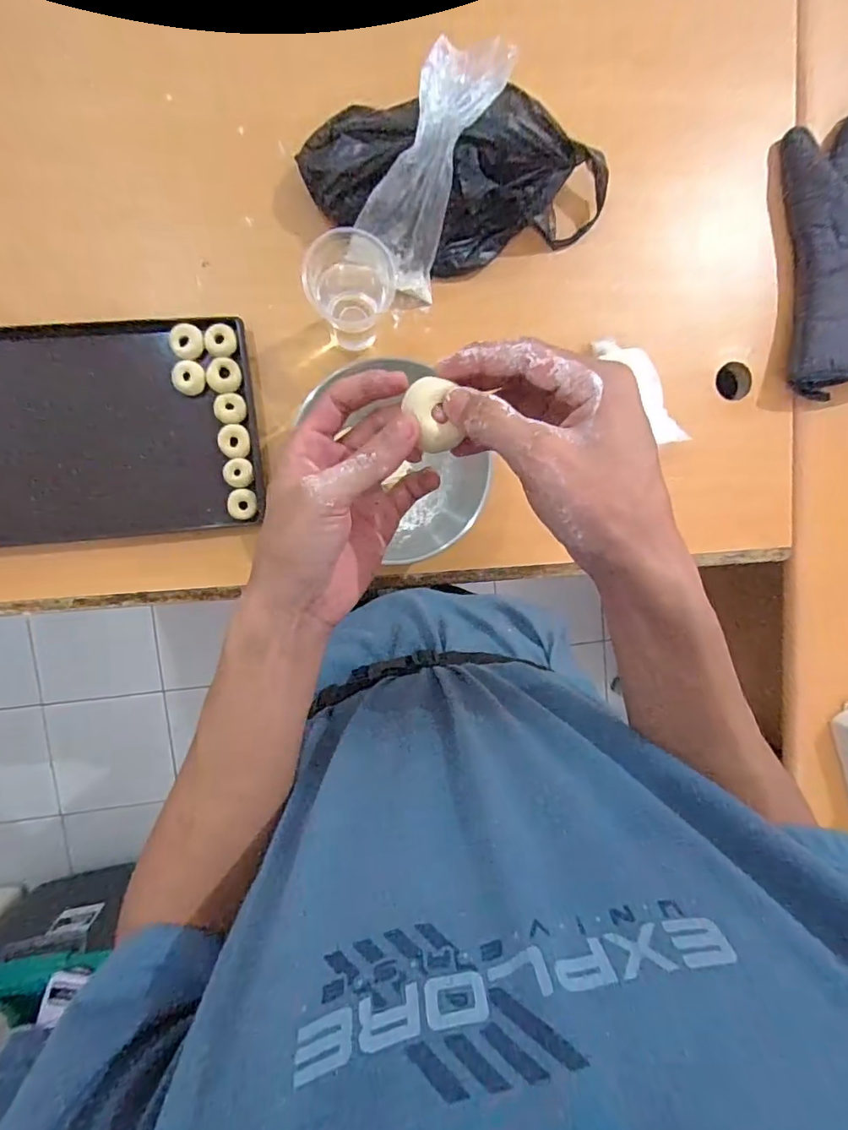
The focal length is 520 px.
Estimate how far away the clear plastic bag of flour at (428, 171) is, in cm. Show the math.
Endpoints: (488, 41), (400, 293)
True size ≈ 28.4 cm
Size in the image = sqrt((488 - 400)^2 + (293 - 41)^2) = 267 px
Depth = focal length * true size / size in the image = 520 * 28.4 / 267 = 55.3 cm
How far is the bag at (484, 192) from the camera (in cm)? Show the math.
Endpoints: (314, 204), (607, 165)
True size ≈ 32.7 cm
Size in the image = sqrt((607 - 314)^2 + (204 - 165)^2) = 296 px
Depth = focal length * true size / size in the image = 520 * 32.7 / 296 = 57.4 cm
